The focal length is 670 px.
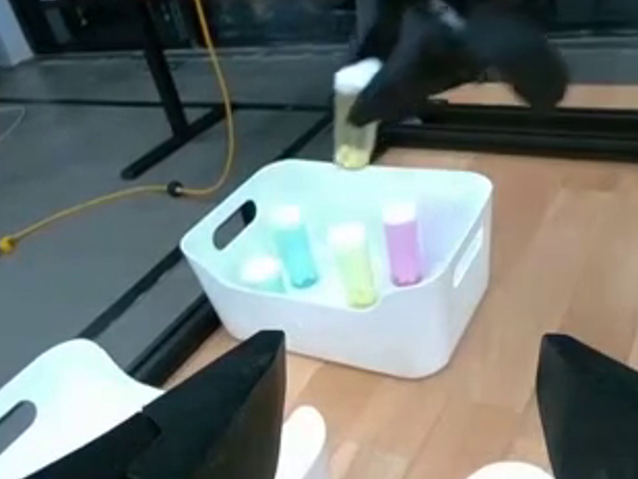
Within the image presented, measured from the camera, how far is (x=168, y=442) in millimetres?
70

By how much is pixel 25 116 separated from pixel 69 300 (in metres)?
2.403

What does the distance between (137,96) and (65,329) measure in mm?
2320

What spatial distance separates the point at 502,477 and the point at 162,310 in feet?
6.251

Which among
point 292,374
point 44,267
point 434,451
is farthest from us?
point 44,267

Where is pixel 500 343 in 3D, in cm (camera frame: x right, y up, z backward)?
(12.4, -7.1, -44.8)

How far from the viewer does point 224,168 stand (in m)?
2.968

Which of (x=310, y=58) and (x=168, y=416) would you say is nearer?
(x=168, y=416)

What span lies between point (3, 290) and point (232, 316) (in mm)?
2213

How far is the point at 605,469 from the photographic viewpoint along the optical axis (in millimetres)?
79

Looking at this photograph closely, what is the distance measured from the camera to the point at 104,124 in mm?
3791

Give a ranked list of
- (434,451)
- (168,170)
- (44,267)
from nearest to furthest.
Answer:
(434,451) → (44,267) → (168,170)

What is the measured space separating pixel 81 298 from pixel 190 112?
1.618m

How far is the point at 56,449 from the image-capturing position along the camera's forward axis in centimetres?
39.6

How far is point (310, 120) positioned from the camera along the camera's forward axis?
3239 millimetres

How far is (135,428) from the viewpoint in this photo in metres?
0.073

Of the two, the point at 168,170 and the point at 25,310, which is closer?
the point at 25,310

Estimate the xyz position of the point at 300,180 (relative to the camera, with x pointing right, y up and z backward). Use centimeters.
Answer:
(-1.5, 4.8, -54.9)

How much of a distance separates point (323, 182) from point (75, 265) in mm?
2134

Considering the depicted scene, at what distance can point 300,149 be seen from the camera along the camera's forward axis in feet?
9.654

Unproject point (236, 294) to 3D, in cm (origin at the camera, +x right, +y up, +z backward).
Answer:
(-5.7, -3.8, -47.0)

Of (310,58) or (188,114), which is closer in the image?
(188,114)

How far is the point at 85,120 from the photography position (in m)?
3.930
